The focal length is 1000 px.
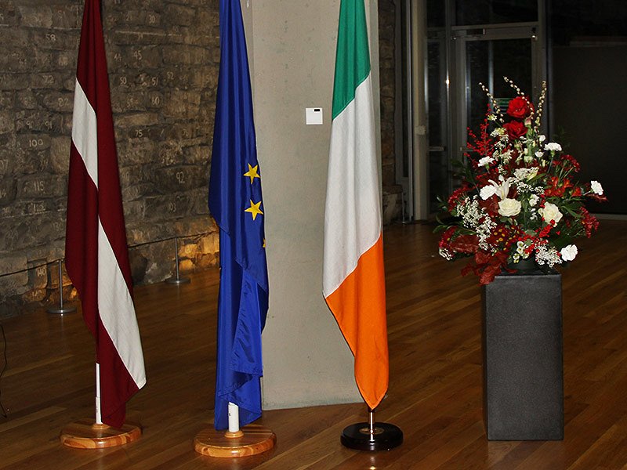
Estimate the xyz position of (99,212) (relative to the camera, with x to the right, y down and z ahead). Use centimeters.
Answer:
(-96, -10, 450)

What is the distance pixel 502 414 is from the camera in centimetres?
446

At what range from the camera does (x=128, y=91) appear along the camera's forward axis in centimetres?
866

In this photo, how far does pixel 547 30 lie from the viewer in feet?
44.1

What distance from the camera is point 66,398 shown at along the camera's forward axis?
212 inches

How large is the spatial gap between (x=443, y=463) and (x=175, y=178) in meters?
5.58

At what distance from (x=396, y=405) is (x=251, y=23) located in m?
2.06

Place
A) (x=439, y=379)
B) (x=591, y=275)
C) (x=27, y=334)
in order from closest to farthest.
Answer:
(x=439, y=379) → (x=27, y=334) → (x=591, y=275)

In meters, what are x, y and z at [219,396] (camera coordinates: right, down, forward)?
(-0.42, 0.73, 4.49)

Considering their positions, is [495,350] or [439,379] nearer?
[495,350]

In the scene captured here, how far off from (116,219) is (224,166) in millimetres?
600

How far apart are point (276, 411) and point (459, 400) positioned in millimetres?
953

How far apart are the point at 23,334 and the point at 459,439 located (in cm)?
359

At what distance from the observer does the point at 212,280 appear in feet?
29.6

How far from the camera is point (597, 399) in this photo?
5141mm

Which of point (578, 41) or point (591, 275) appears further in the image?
point (578, 41)

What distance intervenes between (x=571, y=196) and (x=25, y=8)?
4.87 metres

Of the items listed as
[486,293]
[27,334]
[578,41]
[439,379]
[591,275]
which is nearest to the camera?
[486,293]

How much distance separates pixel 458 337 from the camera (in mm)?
6621

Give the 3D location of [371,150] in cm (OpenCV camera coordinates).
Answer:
(25, -37, 437)

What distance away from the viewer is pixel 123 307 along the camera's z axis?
459cm

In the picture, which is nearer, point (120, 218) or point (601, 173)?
point (120, 218)

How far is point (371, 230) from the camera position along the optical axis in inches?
173
